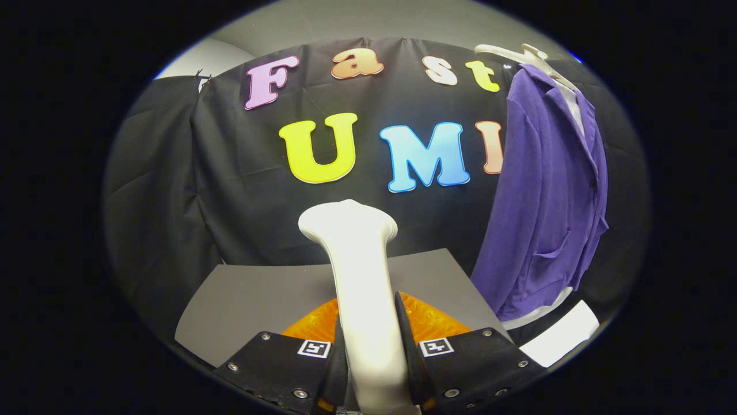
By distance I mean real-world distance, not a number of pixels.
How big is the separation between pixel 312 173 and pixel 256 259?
21.12 inches

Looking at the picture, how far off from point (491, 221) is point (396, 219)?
53.3cm

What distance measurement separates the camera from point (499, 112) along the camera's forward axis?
662 mm

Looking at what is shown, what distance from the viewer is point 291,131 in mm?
658

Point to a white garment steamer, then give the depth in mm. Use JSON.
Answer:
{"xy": [357, 271], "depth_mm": 128}

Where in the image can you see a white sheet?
(561, 337)

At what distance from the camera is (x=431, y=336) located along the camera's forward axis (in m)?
0.077

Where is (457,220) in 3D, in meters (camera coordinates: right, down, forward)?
(0.403, 0.030, 0.850)

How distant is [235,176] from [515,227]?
93.6 centimetres

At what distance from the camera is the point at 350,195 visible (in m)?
0.786

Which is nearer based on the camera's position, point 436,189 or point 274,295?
point 274,295

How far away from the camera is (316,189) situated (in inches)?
29.70

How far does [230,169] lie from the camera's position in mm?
617

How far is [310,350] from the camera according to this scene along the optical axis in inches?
2.38

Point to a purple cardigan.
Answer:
[547, 196]

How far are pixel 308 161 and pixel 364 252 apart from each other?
2.265 feet

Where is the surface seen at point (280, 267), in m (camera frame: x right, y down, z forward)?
(-0.183, 0.117, 0.326)

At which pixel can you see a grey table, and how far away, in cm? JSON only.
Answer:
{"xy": [258, 300], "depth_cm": 23.8}

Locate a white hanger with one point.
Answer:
[527,56]

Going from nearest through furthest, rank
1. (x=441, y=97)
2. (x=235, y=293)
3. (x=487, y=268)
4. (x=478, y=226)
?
1. (x=235, y=293)
2. (x=487, y=268)
3. (x=441, y=97)
4. (x=478, y=226)

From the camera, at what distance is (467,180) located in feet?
2.561

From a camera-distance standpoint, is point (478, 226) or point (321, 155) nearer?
point (321, 155)
